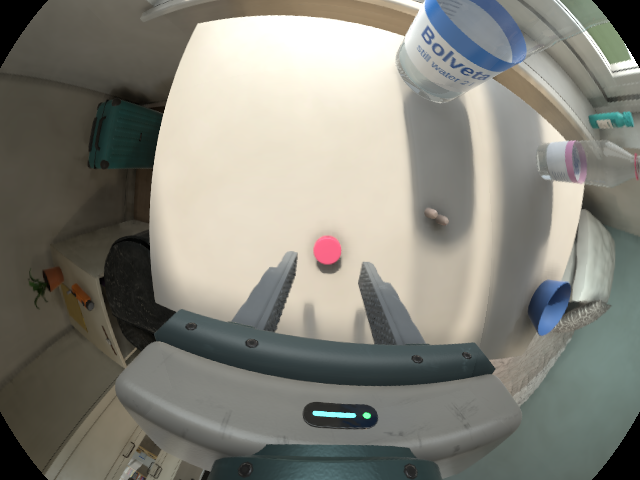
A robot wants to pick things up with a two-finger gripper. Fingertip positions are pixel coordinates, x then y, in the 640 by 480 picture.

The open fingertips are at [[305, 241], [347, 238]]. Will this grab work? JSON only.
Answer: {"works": true}

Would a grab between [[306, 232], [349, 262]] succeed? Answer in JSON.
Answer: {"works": true}

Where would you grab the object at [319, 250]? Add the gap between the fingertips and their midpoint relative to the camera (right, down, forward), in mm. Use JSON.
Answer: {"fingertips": [[305, 247], [348, 248]], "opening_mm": 53, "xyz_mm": [8, 10, 264]}

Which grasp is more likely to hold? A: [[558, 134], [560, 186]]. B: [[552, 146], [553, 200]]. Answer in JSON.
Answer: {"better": "A", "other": "slips"}

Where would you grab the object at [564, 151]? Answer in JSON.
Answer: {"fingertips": [[557, 137], [561, 185]]}

